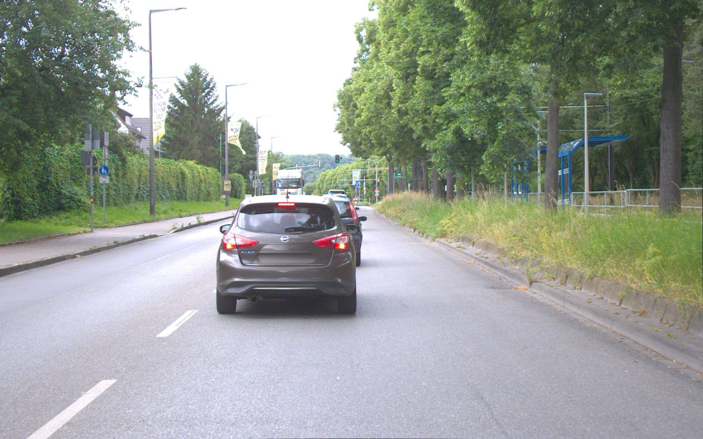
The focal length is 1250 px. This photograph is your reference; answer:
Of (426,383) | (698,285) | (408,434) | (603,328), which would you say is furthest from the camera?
(603,328)

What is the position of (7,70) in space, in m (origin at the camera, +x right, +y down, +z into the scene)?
(-9.88, -4.17, 36.27)

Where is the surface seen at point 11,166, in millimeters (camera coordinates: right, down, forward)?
(-11753, -1686, 43682)

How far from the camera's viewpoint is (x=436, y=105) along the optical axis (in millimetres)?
54163

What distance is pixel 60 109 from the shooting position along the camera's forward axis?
39.4m

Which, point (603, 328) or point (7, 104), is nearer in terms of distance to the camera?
point (603, 328)

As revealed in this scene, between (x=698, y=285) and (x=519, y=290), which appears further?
(x=519, y=290)

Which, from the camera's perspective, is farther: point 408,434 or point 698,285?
point 698,285

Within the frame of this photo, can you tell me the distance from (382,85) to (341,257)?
50.0m

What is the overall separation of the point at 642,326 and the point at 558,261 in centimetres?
684

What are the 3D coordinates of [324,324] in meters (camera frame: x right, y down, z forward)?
(-0.30, 1.30, 14.96)

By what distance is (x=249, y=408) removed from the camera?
9.10 m

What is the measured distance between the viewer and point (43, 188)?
5292 centimetres

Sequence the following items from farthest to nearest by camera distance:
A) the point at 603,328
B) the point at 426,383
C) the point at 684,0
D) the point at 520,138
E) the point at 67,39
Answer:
the point at 520,138
the point at 67,39
the point at 684,0
the point at 603,328
the point at 426,383

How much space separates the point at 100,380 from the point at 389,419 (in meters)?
3.08

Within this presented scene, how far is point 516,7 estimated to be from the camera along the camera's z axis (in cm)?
2662

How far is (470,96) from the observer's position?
157 ft

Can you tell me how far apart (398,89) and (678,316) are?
1950 inches

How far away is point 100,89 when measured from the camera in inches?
1546

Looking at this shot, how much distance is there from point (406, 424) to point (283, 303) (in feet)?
24.3

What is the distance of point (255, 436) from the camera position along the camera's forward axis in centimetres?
802

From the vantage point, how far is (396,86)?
62502 mm

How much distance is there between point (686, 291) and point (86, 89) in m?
31.4
